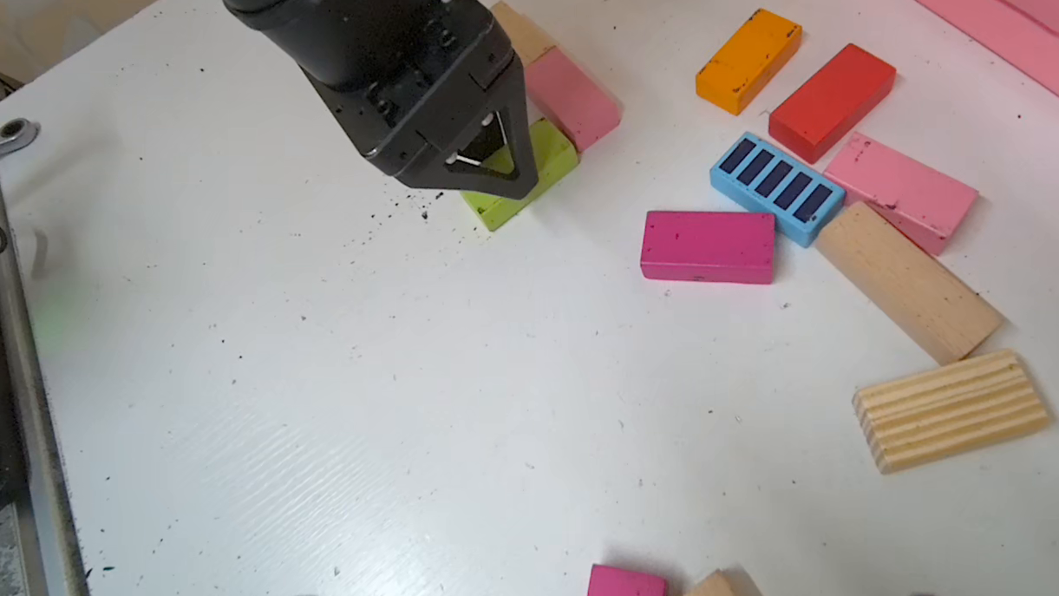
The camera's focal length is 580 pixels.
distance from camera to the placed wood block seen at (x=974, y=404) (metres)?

0.224m

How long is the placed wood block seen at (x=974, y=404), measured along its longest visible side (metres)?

0.064m

